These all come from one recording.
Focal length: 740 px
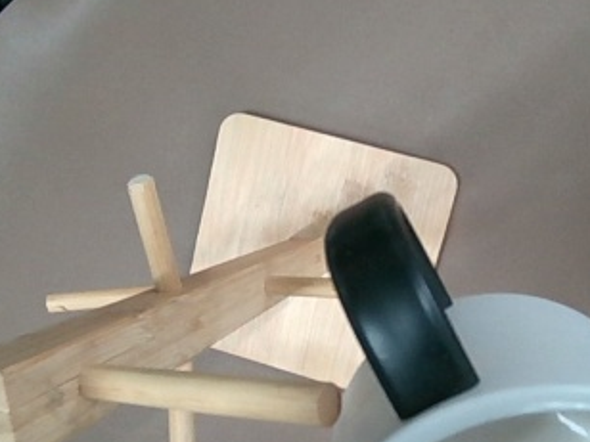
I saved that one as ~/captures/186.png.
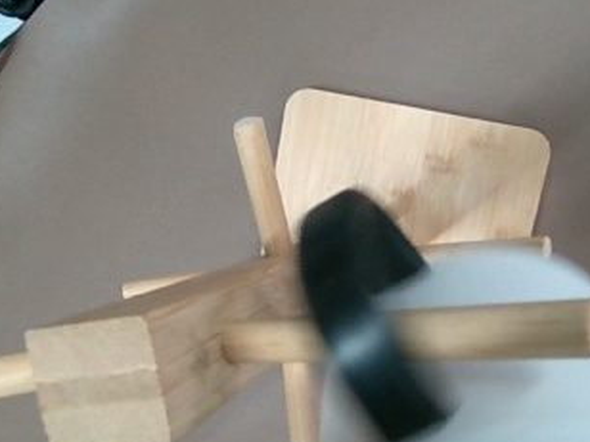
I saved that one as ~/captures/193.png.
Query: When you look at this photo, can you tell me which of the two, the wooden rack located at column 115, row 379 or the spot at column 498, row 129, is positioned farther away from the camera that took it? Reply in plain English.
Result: For the wooden rack located at column 115, row 379 versus the spot at column 498, row 129, the deeper object is the spot at column 498, row 129.
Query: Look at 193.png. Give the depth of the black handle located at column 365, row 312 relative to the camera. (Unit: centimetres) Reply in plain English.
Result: The black handle located at column 365, row 312 sits 12.6 cm from the camera.
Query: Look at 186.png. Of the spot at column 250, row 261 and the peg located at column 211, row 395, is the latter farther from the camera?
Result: no
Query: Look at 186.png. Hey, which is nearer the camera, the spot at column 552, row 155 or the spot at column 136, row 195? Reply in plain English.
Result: Between the spot at column 136, row 195 and the spot at column 552, row 155, the nearer to the camera turns out to be the spot at column 136, row 195.
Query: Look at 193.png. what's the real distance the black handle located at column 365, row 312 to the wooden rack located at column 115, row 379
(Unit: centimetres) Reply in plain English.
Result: Going straight from the black handle located at column 365, row 312 to the wooden rack located at column 115, row 379 covers 4.5 cm.
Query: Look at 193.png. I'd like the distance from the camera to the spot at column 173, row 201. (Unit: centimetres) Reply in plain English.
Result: Relative to the camera, the spot at column 173, row 201 sits at a depth of 49.4 cm.
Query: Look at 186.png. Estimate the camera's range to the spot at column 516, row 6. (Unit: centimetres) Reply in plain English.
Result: The z-distance from the camera to the spot at column 516, row 6 is 45.4 cm.
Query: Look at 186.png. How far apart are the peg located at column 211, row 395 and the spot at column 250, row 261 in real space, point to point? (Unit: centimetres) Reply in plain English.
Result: Straight-line distance, the peg located at column 211, row 395 to the spot at column 250, row 261: 20.1 cm.
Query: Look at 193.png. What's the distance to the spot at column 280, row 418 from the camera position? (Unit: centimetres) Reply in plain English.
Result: Relative to the camera, the spot at column 280, row 418 sits at a depth of 48.2 cm.
